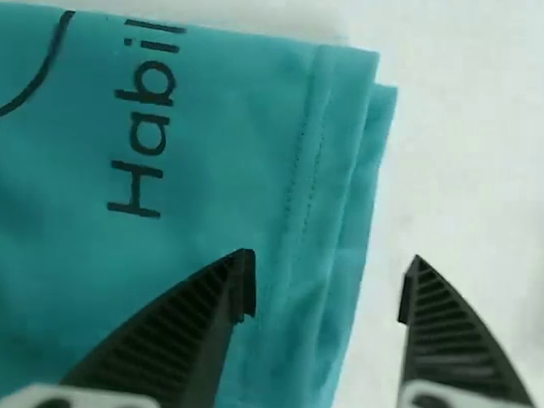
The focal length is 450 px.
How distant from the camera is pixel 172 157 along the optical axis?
0.15m

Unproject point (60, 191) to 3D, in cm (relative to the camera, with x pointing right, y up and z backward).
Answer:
(-6.9, 0.4, -15.0)

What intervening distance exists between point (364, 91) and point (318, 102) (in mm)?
14

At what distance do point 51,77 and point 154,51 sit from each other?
3.4 centimetres

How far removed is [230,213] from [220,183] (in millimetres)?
10

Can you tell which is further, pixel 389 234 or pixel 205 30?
pixel 389 234

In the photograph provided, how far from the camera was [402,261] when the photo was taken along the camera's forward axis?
0.17m

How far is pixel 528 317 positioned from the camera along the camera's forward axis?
166mm

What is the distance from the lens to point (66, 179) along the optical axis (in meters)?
0.15

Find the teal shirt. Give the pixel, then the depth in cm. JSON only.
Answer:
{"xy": [149, 212], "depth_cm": 15.0}

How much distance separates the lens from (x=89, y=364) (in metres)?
0.09

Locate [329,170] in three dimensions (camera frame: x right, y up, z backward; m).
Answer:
(0.018, 0.010, -0.143)

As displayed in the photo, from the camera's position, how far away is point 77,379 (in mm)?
82

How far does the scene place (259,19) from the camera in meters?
0.16

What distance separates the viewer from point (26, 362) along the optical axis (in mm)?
154

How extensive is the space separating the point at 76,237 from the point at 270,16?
0.323 feet
